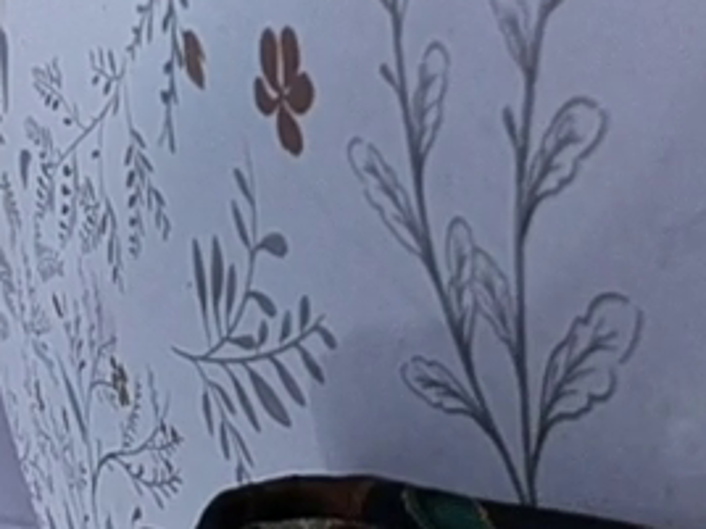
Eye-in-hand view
Checking the spot at x=183, y=285 against the spot at x=464, y=496, the one with less depth is the spot at x=464, y=496.
Of the spot at x=162, y=238 and the spot at x=293, y=398, the one in front from the camera's view is the spot at x=293, y=398.
The straight-line distance between the spot at x=162, y=238 and the spot at x=183, y=285 is 1.2 cm.
The camera is separated from the spot at x=686, y=6 by 6.3 cm.
The spot at x=623, y=185 lies at roughly 7.2 cm from the camera.
